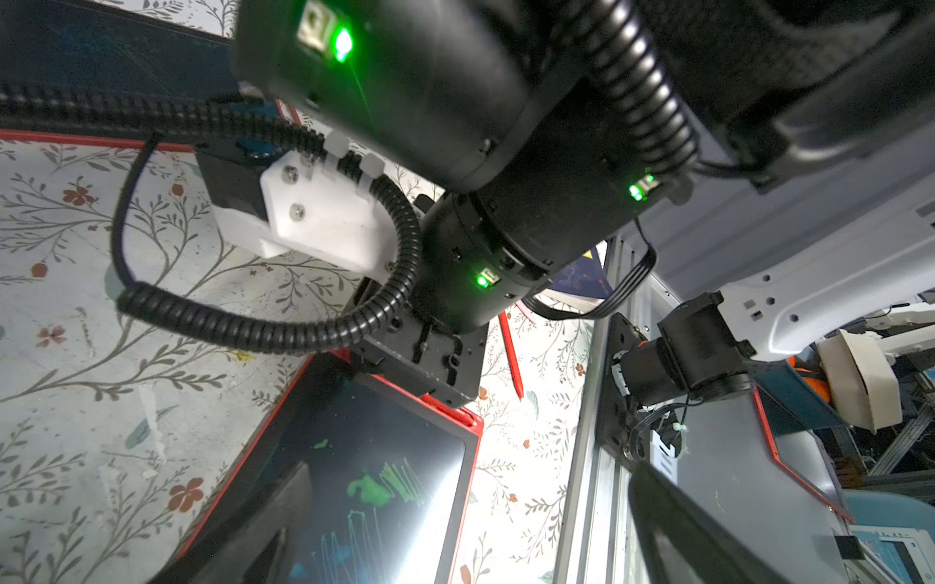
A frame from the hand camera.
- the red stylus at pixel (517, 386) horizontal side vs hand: right
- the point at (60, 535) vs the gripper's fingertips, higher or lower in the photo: lower
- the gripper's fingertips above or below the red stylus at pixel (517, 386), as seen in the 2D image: below
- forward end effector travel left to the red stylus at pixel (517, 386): 177 millimeters
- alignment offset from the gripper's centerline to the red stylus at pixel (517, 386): right by 48 millimeters and down by 128 millimeters
